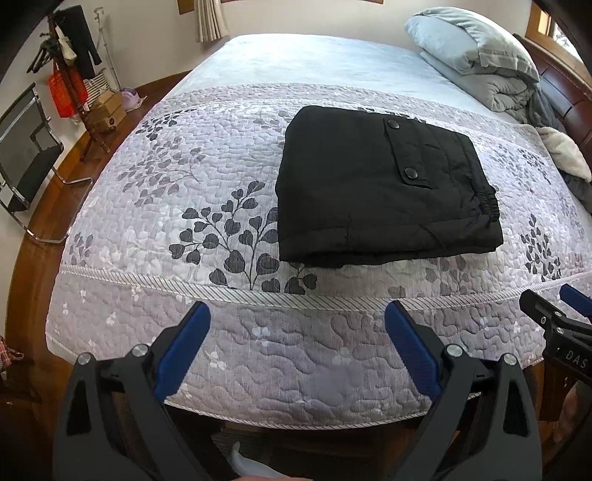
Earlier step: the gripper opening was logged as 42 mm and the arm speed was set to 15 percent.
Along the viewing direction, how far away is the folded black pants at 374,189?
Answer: 9.1 inches.
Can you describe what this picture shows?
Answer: A folded black garment lies on a bed with a grey leaf-patterned quilted cover, with pillows and bedding at the upper right, a chair on the left, and black gripper jaws with blue pads in the foreground.
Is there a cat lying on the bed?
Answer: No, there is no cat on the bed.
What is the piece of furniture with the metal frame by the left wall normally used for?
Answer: It is a chair, normally used for sitting on.
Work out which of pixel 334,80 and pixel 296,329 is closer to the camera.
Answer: Pixel 296,329.
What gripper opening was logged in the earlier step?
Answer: The gripper opening was logged as 42 mm.
